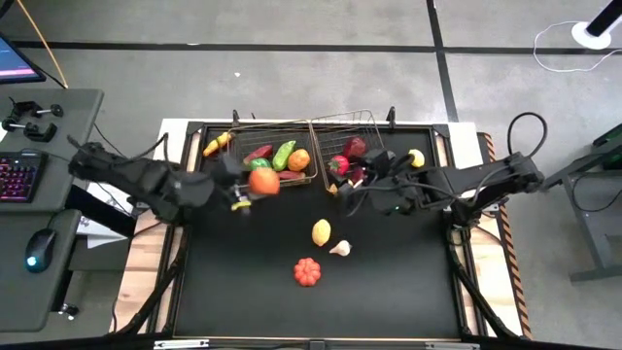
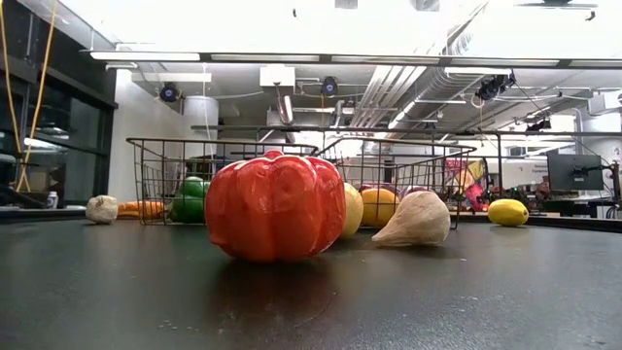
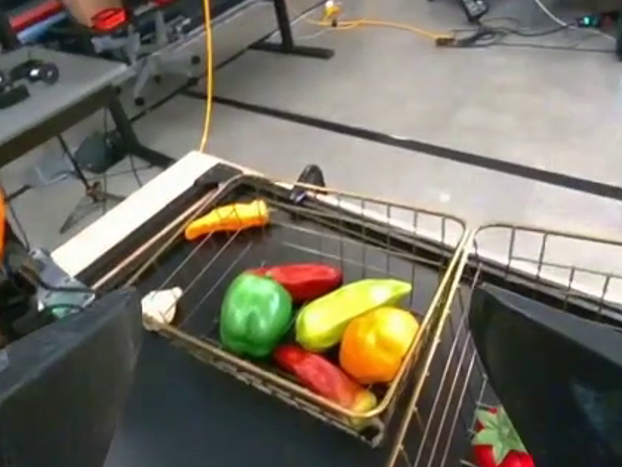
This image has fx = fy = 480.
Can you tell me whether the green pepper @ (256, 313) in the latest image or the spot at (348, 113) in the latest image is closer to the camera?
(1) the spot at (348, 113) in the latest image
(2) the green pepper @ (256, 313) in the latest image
2
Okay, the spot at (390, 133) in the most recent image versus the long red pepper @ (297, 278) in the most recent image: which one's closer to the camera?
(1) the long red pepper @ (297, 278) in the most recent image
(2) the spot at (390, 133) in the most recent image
1
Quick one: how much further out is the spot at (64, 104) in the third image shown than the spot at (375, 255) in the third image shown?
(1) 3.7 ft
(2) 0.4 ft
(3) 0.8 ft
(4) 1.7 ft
3
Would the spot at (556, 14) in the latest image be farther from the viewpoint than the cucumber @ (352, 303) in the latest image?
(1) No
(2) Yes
2
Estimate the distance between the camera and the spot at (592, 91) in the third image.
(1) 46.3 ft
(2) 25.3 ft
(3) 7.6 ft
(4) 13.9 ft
3
